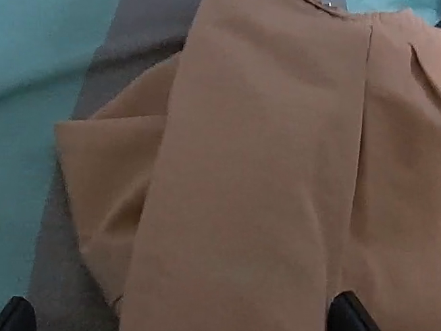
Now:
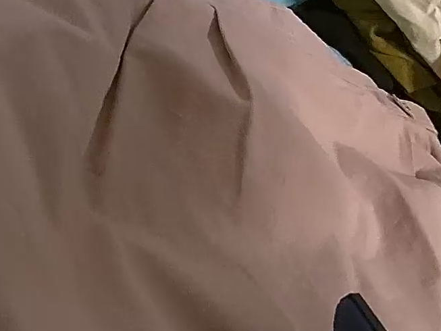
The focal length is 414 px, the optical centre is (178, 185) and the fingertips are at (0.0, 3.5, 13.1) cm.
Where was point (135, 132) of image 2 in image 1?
[382, 168]
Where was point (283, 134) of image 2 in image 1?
out of view
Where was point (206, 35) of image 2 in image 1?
[410, 71]
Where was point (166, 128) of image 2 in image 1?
[404, 160]
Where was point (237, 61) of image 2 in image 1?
out of view
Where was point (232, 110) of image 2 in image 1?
out of view
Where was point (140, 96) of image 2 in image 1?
[381, 137]
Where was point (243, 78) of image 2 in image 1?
out of view
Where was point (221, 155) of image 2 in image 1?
out of view
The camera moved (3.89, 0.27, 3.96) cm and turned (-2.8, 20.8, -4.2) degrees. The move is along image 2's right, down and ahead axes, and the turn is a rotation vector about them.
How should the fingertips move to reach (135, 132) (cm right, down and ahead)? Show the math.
In image 1: (382, 168)
Lens distortion: too large to triangulate
Depth ~ 13.2 cm
Right of the camera = (x - centre x) * depth / focal length = (135 - 178) * 13.2 / 414 = -1.4 cm
Down from the camera = (y - centre y) * depth / focal length = (132 - 185) * 13.2 / 414 = -1.7 cm
Offset = (right, down, depth) - fingertips = (-1.4, -1.7, 13.2) - (0.0, 3.5, 13.1) = (-1.4, -5.2, 0.1) cm
Between the fingers? no
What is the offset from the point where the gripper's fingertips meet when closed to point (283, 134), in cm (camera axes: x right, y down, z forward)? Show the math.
In image 1: out of view, so can't triangulate
Depth ~ 15.8 cm
Right of the camera = (x - centre x) * depth / focal length = (283 - 178) * 15.8 / 414 = 4.0 cm
Down from the camera = (y - centre y) * depth / focal length = (134 - 185) * 15.8 / 414 = -1.9 cm
Offset = (right, down, depth) - fingertips = (4.0, -1.9, 15.8) - (0.0, 3.5, 13.1) = (4.0, -5.4, 2.7) cm
Between the fingers? no
